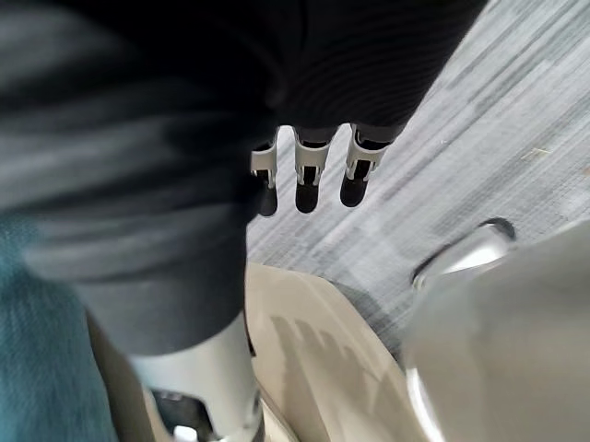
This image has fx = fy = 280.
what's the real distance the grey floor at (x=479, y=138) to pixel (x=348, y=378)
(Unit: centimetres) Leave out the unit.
51
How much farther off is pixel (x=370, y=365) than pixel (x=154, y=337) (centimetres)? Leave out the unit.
33
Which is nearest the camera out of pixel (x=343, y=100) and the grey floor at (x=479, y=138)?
pixel (x=343, y=100)
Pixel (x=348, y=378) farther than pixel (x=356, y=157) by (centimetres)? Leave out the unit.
18
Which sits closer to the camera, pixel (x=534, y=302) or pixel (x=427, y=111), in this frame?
pixel (x=534, y=302)
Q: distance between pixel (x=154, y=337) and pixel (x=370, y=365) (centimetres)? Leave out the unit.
40
